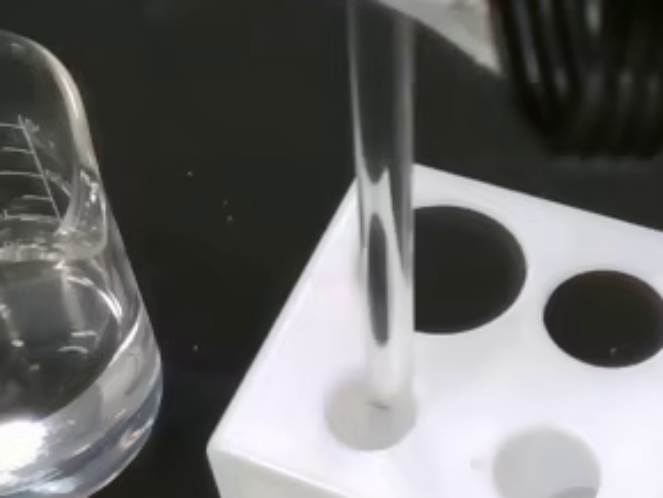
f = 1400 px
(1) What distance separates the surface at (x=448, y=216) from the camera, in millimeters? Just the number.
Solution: 267
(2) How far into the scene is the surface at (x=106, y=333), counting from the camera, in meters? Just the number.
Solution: 0.307
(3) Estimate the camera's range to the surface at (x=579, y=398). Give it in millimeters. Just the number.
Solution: 234
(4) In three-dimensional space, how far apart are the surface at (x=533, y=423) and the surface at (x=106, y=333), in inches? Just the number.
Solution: 4.4
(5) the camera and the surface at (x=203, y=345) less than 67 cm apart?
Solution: yes
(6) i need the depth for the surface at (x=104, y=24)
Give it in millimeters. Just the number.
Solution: 429
